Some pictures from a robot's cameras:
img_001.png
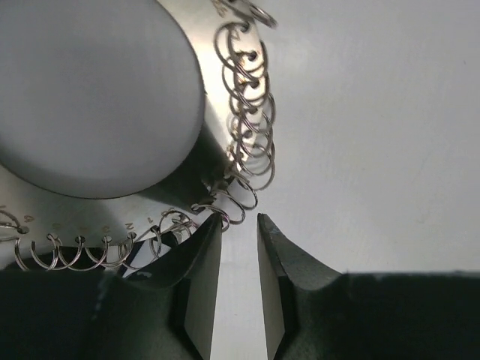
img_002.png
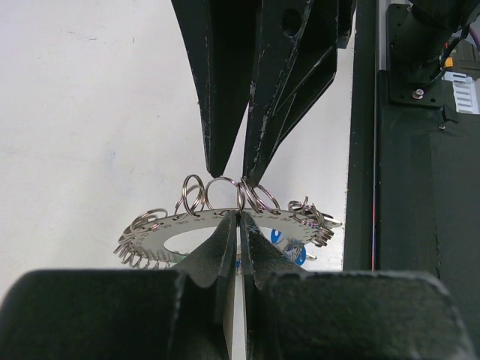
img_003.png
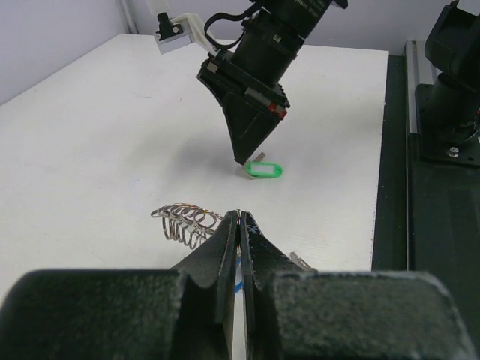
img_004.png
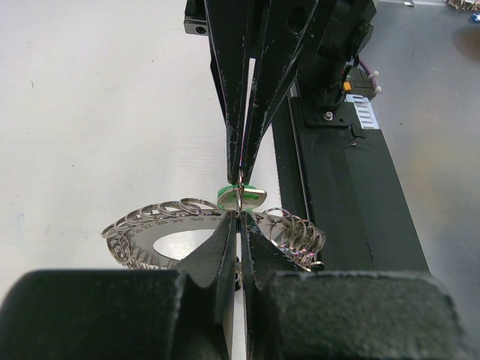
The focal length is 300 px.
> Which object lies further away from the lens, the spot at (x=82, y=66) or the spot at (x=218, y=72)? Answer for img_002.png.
spot at (x=82, y=66)
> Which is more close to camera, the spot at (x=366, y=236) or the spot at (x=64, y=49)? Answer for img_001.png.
spot at (x=64, y=49)
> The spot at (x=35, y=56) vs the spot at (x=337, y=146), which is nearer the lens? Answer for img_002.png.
spot at (x=337, y=146)
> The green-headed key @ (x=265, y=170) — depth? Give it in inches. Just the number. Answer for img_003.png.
15.0
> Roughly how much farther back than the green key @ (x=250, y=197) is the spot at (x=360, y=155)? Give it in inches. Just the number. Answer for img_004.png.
9.9
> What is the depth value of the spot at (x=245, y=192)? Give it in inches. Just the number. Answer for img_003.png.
14.4
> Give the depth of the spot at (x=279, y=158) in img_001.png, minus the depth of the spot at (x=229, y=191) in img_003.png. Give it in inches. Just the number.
-8.6
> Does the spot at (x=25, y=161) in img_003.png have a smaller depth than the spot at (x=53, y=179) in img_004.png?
No
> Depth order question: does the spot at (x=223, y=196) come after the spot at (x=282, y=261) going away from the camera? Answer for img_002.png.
Yes
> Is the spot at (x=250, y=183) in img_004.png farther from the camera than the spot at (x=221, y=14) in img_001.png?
Yes
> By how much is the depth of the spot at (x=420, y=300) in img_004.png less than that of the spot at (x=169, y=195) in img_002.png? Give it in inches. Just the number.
12.7
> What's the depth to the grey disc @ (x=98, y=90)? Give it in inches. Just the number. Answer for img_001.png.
4.3
